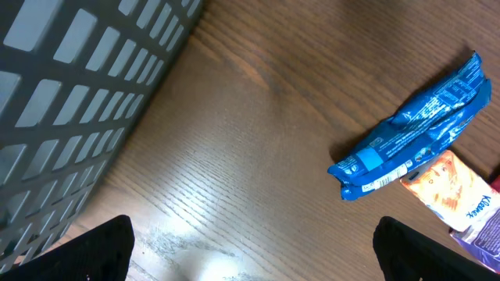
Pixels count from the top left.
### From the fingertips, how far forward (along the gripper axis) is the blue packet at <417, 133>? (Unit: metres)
In the gripper's forward direction, the gap from the tips to the blue packet at <417, 133> measures 0.163 metres.

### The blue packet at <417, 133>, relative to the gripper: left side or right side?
In the photo, the blue packet at <417, 133> is found to the right of the gripper.

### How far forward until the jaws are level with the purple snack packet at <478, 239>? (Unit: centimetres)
To be level with the purple snack packet at <478, 239>, the gripper must still advance 11.3 centimetres.

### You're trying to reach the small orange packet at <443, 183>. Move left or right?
From the hand's current position, the small orange packet at <443, 183> is to the right.

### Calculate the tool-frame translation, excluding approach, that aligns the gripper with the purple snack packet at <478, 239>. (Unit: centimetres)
The in-plane displacement from the gripper axis to the purple snack packet at <478, 239> amounts to 22.9 centimetres right and 12.8 centimetres down.

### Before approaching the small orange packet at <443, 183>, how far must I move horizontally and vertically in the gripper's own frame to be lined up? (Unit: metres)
The alignment correction needed for the small orange packet at <443, 183> in the tool frame is 0.192 metres right and 0.076 metres down.

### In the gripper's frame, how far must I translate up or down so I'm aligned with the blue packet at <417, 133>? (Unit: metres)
The TCP, moving up or down in the tool frame to center on the blue packet at <417, 133>, needs to go 0.033 metres down.

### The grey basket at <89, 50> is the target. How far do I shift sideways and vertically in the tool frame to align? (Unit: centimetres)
The in-plane displacement from the gripper axis to the grey basket at <89, 50> amounts to 8.5 centimetres left and 5.7 centimetres up.

